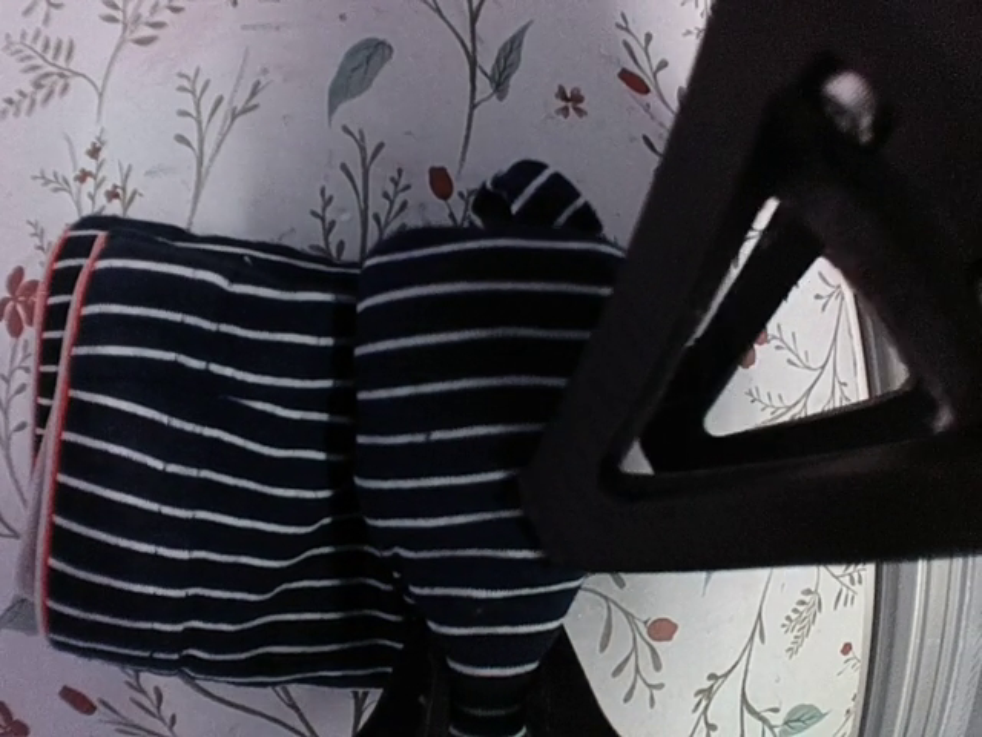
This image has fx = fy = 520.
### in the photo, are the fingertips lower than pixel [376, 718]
no

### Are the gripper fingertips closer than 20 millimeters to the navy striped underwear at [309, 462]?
no

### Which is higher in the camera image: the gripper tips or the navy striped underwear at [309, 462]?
the navy striped underwear at [309, 462]

